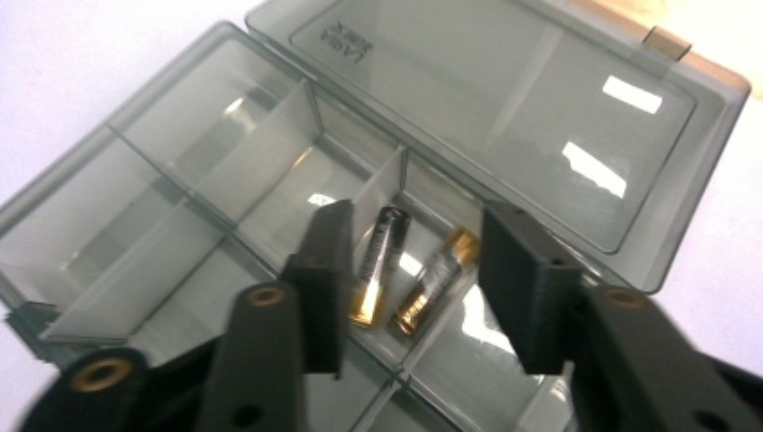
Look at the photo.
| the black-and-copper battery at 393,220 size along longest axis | 1.9 inches. |
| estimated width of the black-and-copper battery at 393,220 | 0.5 inches. |
